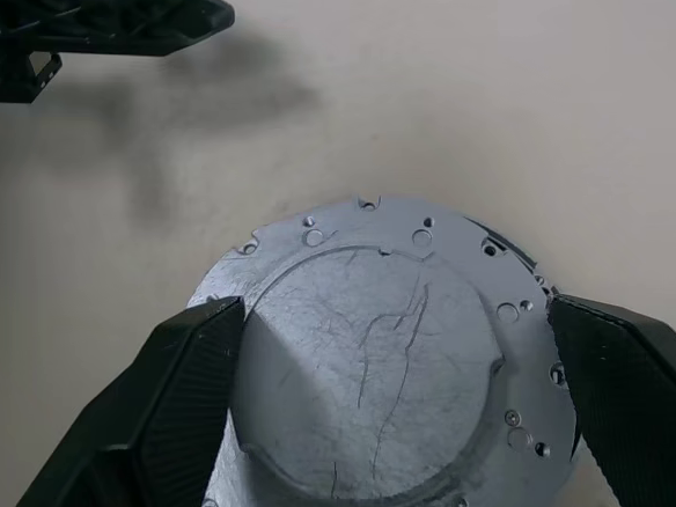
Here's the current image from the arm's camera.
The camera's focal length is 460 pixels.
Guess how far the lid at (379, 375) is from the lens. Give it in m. 0.09 meters
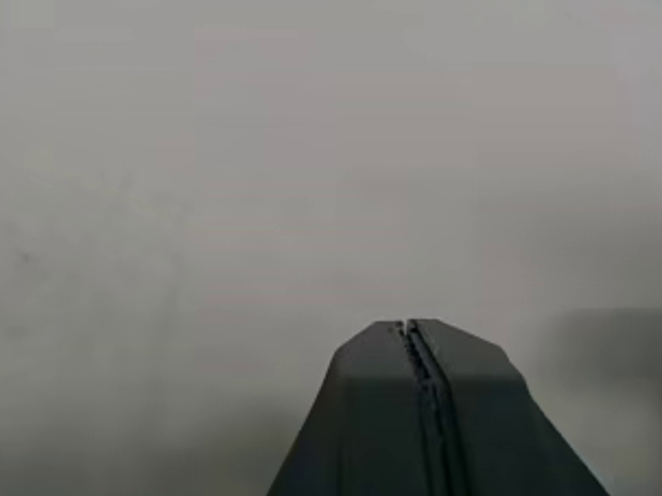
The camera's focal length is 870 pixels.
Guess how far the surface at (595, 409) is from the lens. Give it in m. 0.17 meters
